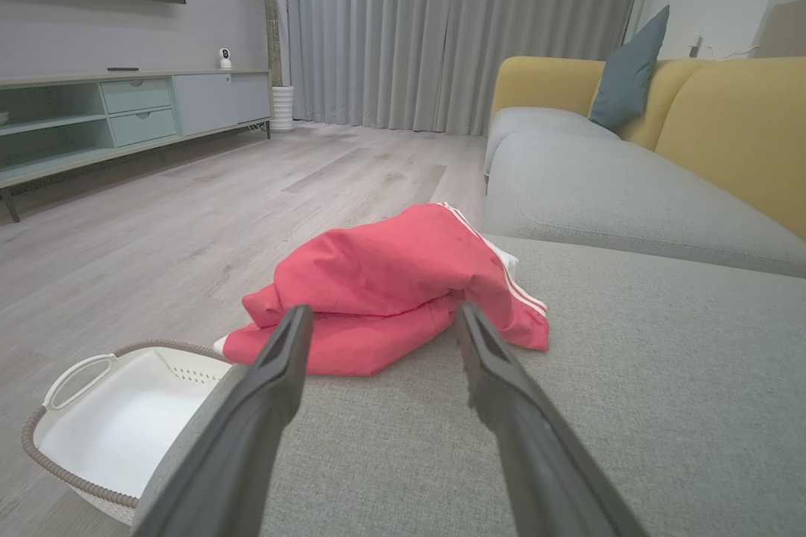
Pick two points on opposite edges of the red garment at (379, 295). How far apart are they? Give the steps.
Actual span ≈ 11.2 cm
Endpoints: (369, 224), (389, 364)
Span in the image = sqrt((389 - 369)^2 + (364 - 224)^2) = 141 px
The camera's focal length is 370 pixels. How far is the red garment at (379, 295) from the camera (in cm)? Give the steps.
Distance from the camera = focal length * actual span / span in the image = 370 * 11.2 / 141 = 29.4 cm
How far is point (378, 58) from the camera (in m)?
3.523
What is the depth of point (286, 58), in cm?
356.1
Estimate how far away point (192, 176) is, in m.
2.004
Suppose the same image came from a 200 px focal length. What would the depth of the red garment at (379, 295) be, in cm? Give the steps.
Distance from the camera = focal length * actual span / span in the image = 200 * 11.2 / 141 = 15.9 cm
